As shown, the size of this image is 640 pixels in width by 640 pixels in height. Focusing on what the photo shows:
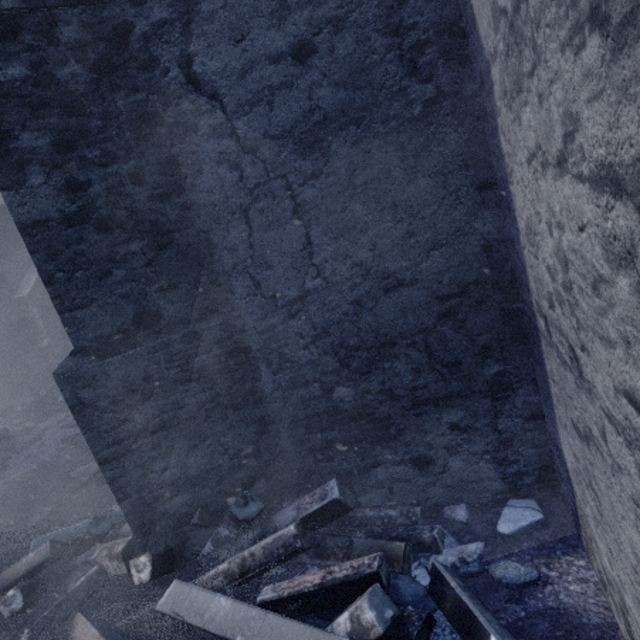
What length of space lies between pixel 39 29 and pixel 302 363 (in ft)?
10.2

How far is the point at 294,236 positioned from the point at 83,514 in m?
4.91

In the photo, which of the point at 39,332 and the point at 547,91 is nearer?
the point at 547,91

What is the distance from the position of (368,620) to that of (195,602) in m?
1.28

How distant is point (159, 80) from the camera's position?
12.3 feet

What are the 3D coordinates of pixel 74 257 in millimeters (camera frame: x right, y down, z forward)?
(-1875, -457, 3628)

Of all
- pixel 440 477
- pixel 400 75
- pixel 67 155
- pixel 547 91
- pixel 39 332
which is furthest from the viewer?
pixel 39 332

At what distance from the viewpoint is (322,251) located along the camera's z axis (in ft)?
12.3

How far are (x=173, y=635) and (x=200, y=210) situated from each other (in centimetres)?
325

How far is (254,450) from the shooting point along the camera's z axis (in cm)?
419

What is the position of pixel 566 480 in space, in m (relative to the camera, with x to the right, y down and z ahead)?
(1.82, 1.19, 3.17)

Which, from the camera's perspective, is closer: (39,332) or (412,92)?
(412,92)

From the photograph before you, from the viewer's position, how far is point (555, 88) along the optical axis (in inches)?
62.5

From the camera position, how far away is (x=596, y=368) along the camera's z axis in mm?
1802

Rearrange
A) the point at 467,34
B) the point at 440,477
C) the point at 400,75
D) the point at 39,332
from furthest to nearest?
the point at 39,332, the point at 440,477, the point at 400,75, the point at 467,34

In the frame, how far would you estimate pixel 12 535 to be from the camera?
5.35 meters

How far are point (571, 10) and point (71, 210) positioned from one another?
11.3 feet

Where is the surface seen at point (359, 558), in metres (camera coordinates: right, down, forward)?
(0.29, 1.72, 3.10)

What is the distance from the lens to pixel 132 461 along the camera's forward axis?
378cm

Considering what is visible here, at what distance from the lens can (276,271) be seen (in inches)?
152

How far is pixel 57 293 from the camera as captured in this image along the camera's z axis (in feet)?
11.8

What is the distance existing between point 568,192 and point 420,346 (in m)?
2.13
